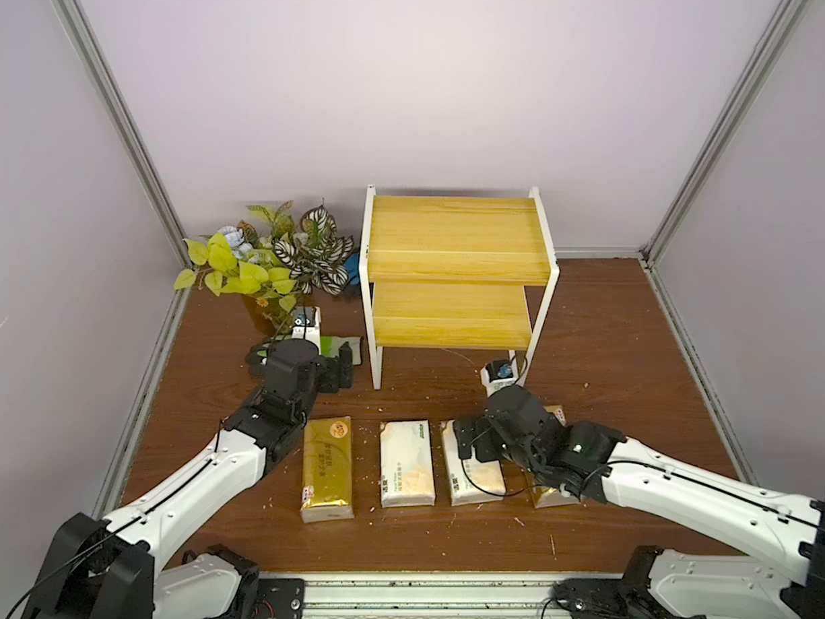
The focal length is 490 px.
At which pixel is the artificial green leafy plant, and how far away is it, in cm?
(275, 253), 84.9 cm
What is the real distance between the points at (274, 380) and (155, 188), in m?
0.68
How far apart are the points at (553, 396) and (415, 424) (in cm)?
30.2
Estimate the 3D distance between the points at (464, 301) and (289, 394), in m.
0.42
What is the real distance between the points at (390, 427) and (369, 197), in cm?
40.9
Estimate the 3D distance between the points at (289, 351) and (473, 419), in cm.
29.2
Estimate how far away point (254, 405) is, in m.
0.66
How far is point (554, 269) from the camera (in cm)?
71.5
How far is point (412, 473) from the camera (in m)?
0.83
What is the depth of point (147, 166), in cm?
104.3
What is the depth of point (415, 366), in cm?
103.7
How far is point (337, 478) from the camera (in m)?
0.81
